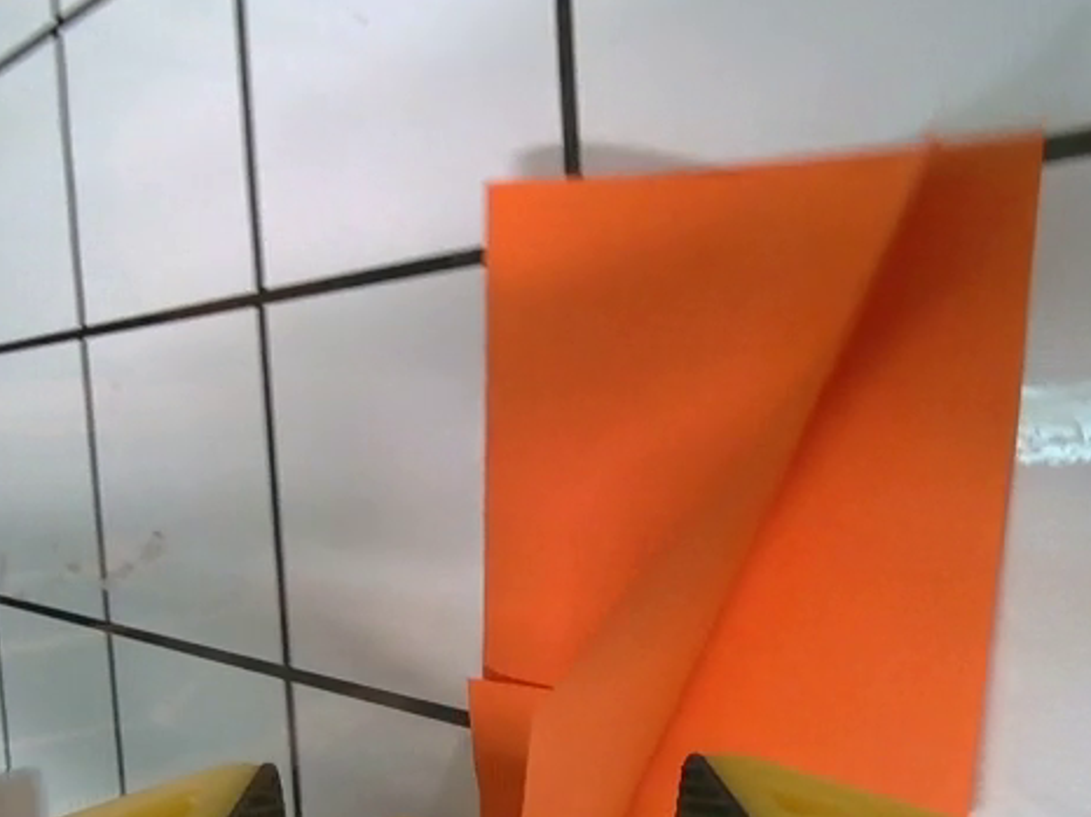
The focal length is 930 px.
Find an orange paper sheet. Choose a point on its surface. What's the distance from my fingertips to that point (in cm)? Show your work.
Where the fingertips would meet: at (480, 807), depth ≈ 9.3 cm
Orange paper sheet: at (755, 368), depth ≈ 15.3 cm
Ahead = object depth - fingertip depth = 15.3 - 9.3 = 6.0 cm
Right of the fingertips ≈ 4.7 cm
Down from the fingertips ≈ -5.1 cm
Total distance = √(ahead² + right² + down²) = √(6.0² + 4.7² + (-5.1)²) = 9.2 cm
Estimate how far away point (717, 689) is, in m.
0.16
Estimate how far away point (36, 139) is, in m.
0.32
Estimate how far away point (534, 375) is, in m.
0.18
